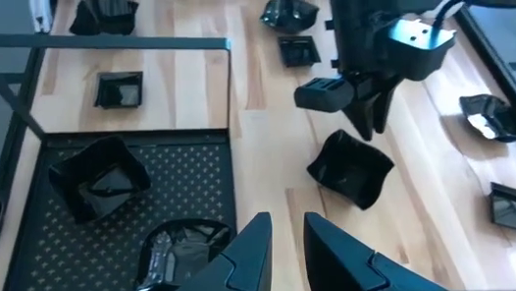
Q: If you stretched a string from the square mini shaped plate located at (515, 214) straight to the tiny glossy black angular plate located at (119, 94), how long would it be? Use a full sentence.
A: The estimated distance from the tiny glossy black angular plate located at (119, 94) to the square mini shaped plate located at (515, 214) is 55.5 cm.
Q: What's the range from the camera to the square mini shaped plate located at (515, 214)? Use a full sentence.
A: The square mini shaped plate located at (515, 214) lies at roughly 41.5 cm from the camera.
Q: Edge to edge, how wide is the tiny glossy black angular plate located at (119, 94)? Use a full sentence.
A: The physical width of the tiny glossy black angular plate located at (119, 94) comes out to 5.8 cm.
